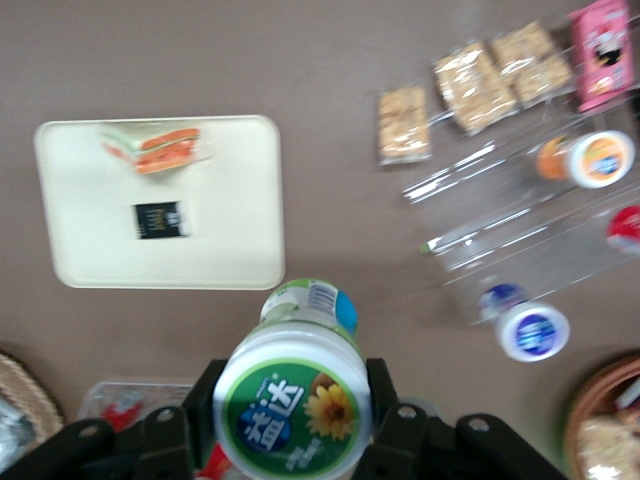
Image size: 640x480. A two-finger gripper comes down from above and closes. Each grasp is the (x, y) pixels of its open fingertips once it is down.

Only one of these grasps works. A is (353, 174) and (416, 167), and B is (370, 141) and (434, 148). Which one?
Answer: B

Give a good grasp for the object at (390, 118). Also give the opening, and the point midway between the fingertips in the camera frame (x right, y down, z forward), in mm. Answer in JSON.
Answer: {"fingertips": [[372, 126], [431, 124]], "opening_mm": 81, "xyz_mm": [107, -158, 530]}

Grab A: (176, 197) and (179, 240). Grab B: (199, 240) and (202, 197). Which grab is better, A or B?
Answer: A

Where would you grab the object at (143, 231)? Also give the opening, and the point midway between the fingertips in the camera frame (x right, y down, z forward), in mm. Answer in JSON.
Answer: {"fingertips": [[158, 194], [164, 243]], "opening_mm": 78, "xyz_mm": [-255, -33, 602]}

